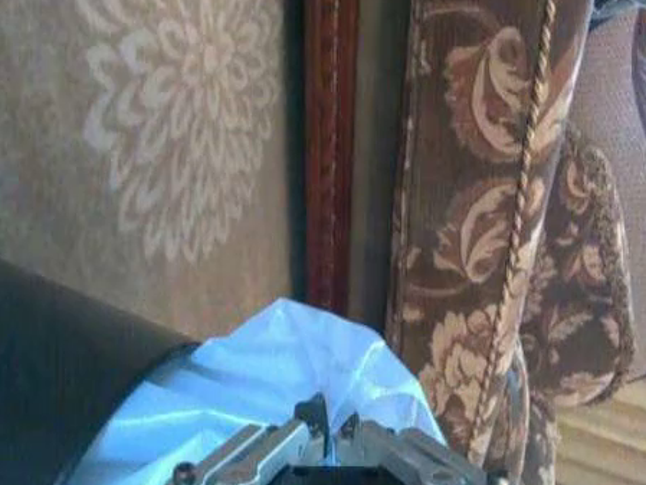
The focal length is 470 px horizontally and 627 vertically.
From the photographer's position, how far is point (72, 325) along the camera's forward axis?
0.249 metres

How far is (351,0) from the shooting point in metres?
0.715

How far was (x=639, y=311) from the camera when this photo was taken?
1700mm

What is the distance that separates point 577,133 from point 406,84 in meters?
0.876

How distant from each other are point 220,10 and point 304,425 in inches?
23.18

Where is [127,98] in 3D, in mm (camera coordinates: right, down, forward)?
(-220, -121, 517)

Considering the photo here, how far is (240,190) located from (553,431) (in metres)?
1.441

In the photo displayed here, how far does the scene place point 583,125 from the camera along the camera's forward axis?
1485mm

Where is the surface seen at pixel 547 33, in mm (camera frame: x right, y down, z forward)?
(276, -193, 592)

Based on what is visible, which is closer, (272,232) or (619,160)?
(272,232)

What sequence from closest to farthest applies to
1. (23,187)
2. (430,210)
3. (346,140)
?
(23,187)
(430,210)
(346,140)

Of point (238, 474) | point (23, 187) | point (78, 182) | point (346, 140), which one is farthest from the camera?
point (346, 140)

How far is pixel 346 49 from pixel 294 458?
0.658m

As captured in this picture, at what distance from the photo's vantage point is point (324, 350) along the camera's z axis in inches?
8.13

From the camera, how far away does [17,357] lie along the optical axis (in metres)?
0.227

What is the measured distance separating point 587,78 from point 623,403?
1.631m

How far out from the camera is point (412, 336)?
31.41 inches

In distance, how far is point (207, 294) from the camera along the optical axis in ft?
2.444

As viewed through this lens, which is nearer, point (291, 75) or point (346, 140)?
point (346, 140)

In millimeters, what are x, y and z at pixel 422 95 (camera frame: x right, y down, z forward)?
(134, -149, 645)

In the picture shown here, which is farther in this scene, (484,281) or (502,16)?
(484,281)

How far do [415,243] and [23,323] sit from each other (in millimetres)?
572

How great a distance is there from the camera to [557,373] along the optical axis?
1.578 m
